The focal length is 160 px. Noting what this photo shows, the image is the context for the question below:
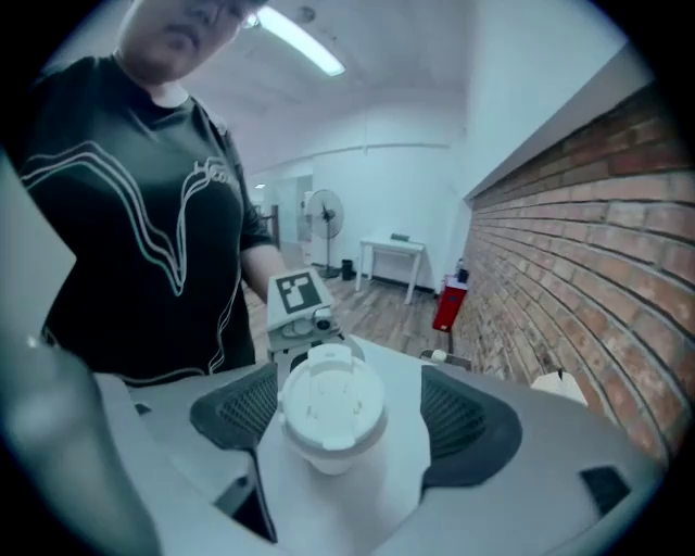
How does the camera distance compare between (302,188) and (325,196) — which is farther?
(302,188)

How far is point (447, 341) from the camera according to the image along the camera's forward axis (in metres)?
1.428

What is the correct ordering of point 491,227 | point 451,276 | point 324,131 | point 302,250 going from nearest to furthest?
point 491,227, point 451,276, point 324,131, point 302,250

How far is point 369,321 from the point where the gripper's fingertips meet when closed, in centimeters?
167.4

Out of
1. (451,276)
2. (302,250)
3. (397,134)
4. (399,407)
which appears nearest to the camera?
(399,407)

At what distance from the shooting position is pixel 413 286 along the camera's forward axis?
1.972m

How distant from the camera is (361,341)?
42.4cm

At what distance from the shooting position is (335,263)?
2879 mm

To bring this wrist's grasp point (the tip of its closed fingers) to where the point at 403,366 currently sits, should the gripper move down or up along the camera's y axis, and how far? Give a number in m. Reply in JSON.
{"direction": "down", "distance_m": 0.142}

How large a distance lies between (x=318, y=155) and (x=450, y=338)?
3.233 meters

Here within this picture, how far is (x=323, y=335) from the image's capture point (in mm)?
200

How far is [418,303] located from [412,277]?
0.370 metres

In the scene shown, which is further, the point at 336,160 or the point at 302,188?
the point at 302,188

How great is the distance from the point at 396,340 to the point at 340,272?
1.603m

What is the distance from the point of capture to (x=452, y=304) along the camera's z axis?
1.435 metres

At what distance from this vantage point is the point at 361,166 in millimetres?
2126

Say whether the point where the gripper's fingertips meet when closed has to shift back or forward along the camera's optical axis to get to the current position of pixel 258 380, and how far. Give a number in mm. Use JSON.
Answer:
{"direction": "back", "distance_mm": 41}

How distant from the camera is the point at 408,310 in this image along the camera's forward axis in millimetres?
1900

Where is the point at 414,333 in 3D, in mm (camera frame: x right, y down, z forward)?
(673, 513, 1548)

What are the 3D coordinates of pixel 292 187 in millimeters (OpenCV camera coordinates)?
(-1085, -1895, 2869)

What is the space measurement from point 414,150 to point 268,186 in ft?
9.702

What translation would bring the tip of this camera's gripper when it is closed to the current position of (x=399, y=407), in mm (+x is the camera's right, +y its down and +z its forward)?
(103, 180, 148)

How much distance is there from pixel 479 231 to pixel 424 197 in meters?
0.955

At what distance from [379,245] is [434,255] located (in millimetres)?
809

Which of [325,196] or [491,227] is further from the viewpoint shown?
[325,196]

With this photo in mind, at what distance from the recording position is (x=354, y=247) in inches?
102.72

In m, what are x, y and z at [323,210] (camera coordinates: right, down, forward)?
(-0.386, -1.150, 2.427)
